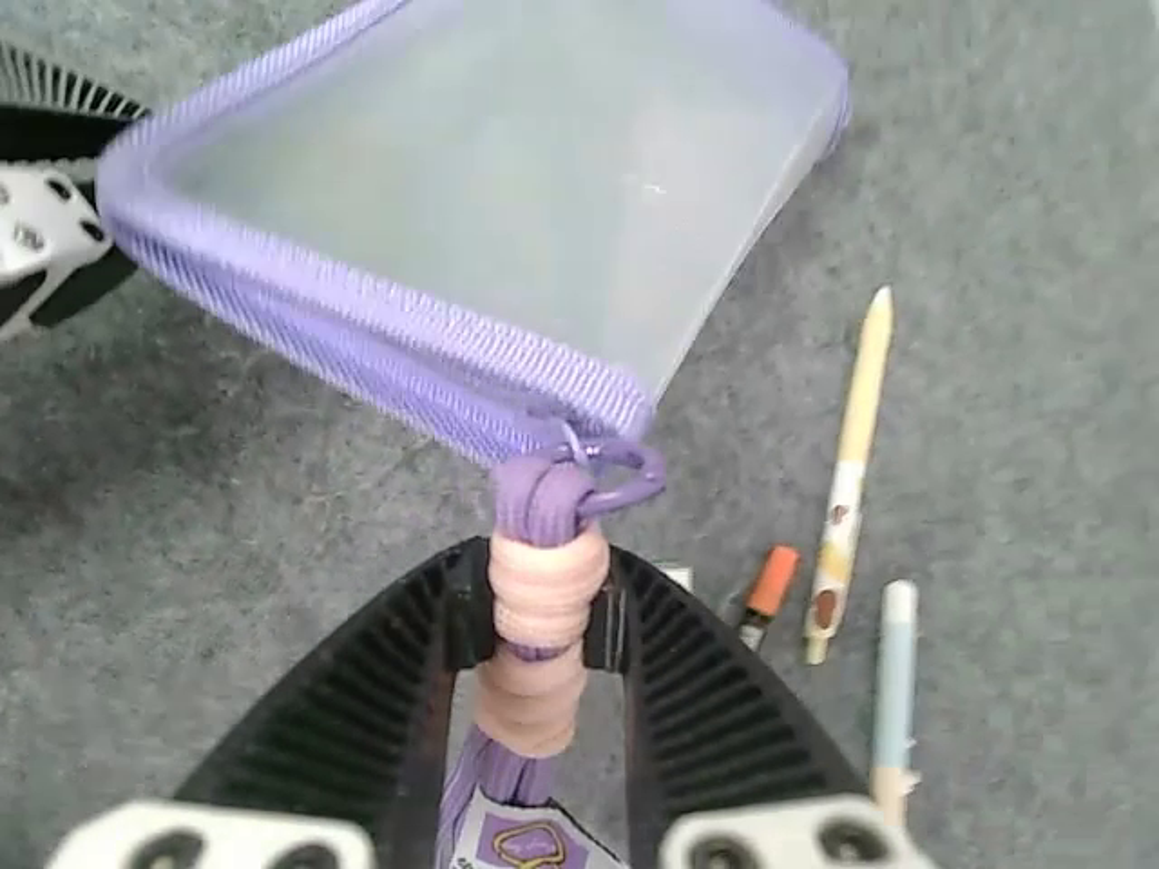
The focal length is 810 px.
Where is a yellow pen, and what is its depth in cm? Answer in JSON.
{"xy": [850, 455], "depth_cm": 31.6}
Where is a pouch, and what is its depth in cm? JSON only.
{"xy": [489, 180], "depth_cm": 26.5}
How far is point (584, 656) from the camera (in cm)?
12.3
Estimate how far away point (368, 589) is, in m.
0.28
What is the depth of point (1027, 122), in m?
0.35
